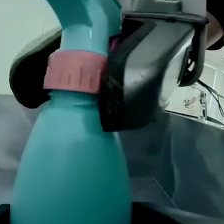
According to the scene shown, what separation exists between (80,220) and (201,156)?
186 mm

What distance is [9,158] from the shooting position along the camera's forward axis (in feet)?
0.666

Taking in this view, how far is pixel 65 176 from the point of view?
50 millimetres

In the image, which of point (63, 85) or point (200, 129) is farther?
point (200, 129)

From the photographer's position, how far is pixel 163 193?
0.768 feet

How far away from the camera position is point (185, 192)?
0.196m

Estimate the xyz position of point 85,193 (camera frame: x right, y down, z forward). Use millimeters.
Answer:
(-9, 31, 51)

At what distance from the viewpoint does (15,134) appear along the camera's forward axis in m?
0.202

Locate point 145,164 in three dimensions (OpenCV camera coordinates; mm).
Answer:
(63, 93, 270)

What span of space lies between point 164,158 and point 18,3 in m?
1.343

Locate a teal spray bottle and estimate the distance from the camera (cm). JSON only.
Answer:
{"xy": [70, 205], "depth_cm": 4.8}

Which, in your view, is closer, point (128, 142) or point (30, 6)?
point (128, 142)

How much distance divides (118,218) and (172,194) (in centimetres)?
20.4

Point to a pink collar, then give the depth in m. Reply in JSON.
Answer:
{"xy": [74, 71], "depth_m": 0.055}

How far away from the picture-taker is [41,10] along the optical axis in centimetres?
105.9

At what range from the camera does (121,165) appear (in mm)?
65

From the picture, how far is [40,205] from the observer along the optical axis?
0.153 ft

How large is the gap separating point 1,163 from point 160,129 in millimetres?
283
